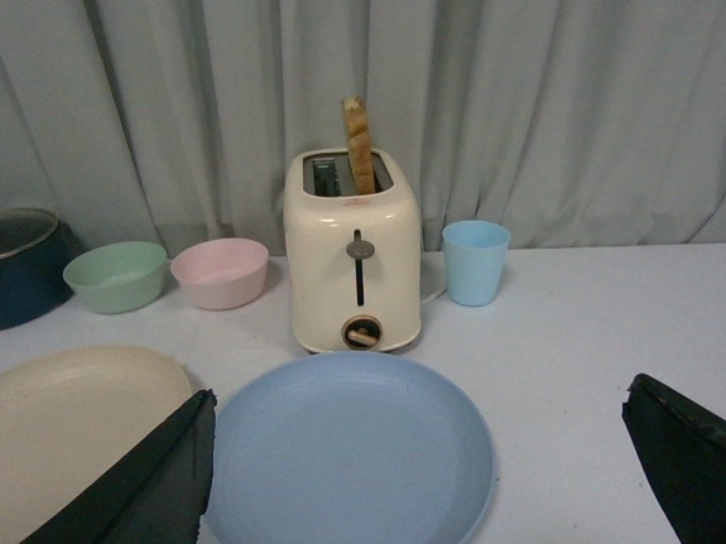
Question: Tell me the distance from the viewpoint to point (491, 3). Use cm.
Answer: The depth is 52.4 centimetres.

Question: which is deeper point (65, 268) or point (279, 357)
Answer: Point (65, 268) lies farther out.

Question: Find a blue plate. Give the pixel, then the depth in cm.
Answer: (347, 465), 39.8 centimetres

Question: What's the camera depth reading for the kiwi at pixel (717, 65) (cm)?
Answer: I don't see the kiwi anywhere in the frame.

